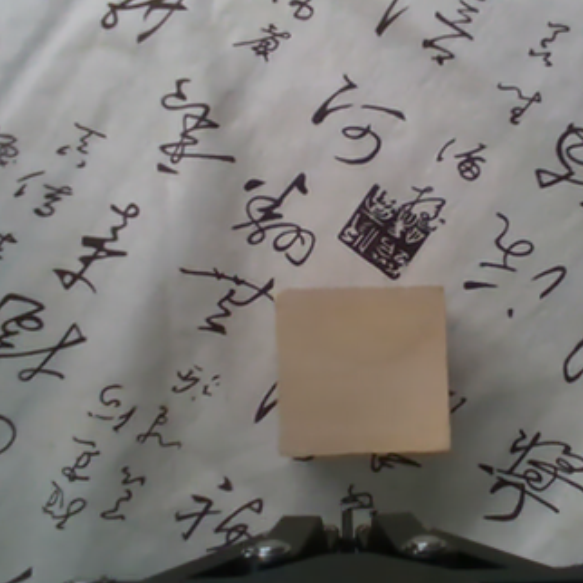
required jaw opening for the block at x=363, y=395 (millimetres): 59
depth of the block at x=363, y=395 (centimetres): 28.6
